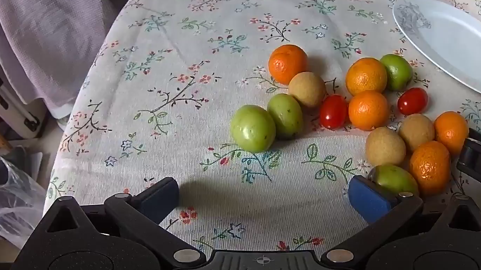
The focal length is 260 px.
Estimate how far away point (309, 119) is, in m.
0.185
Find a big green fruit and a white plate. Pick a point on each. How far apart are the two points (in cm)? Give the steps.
Big green fruit: at (252, 126), depth: about 15.6 cm
White plate: at (459, 43), depth: about 25.5 cm
Gap across the image: about 27.2 cm
Depth gap = 25.5 - 15.6 = 9.9 cm
Total distance = sqrt(gap across the image^2 + depth gap^2) = sqrt(27.2^2 + 9.9^2) = 28.9 cm
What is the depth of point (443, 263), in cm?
4.8
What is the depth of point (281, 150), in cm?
17.1
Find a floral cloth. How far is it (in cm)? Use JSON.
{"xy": [182, 57], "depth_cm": 23.8}
